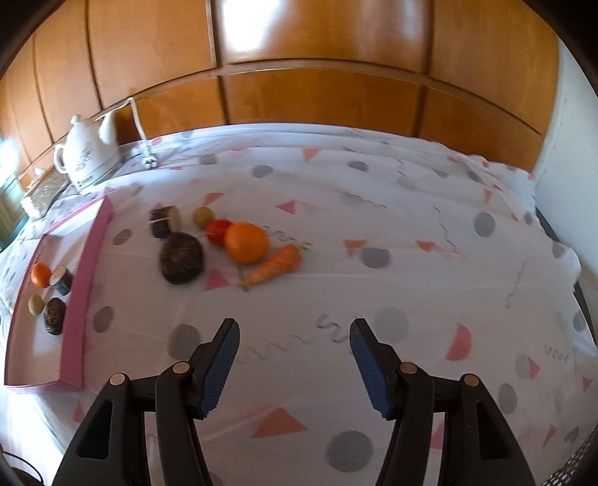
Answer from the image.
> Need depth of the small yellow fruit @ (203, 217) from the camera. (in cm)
23.6 cm
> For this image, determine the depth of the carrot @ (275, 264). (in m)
0.197 m
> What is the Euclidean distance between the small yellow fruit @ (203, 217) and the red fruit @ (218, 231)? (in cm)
3.6 cm
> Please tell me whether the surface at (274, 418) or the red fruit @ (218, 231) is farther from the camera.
the red fruit @ (218, 231)
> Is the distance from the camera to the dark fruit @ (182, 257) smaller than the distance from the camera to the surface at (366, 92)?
yep
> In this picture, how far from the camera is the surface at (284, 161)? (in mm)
317 mm
